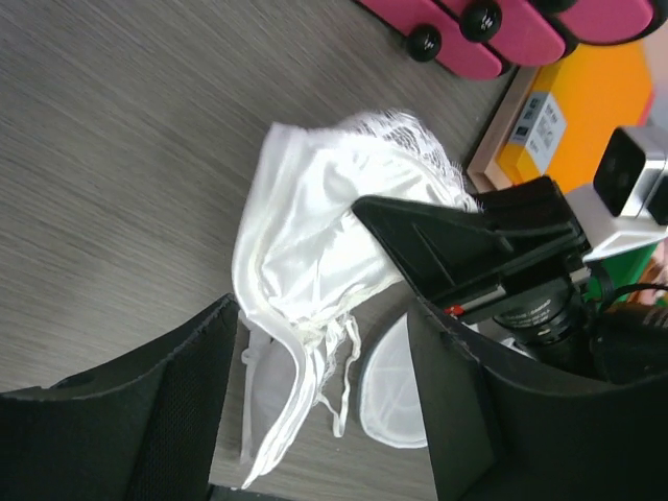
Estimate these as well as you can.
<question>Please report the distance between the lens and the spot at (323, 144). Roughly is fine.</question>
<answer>I'd say 18 centimeters.</answer>
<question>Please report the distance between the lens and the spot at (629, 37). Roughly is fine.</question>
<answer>I'd say 29 centimeters.</answer>
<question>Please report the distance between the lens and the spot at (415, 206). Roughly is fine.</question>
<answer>I'd say 24 centimeters.</answer>
